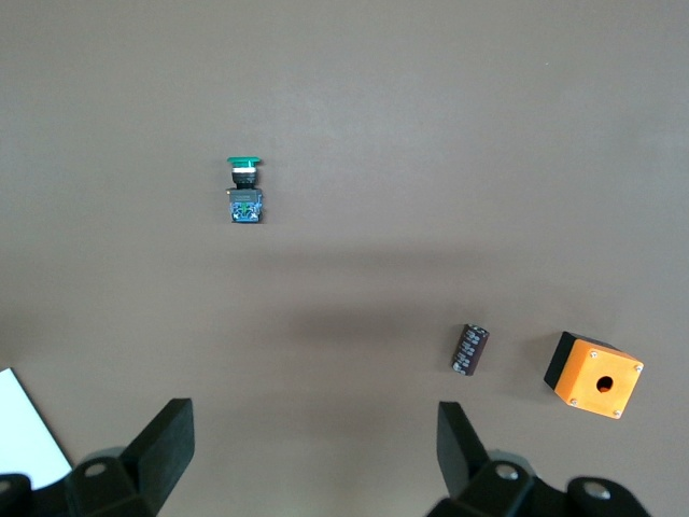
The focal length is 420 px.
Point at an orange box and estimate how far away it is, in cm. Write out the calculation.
Location: (589, 374)
Endpoints: (578, 407), (605, 344)
Size in the image = √((605 − 578)² + (407 − 344)²) = 69 px
Actual size ≈ 8.7 cm
Distance = focal length × actual size / size in the image = 420 × 8.7 / 69 = 53.0 cm
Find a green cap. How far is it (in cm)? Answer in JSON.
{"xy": [240, 162], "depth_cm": 48.9}
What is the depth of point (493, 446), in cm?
59.5
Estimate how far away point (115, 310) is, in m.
0.55
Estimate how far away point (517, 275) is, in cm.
55.0
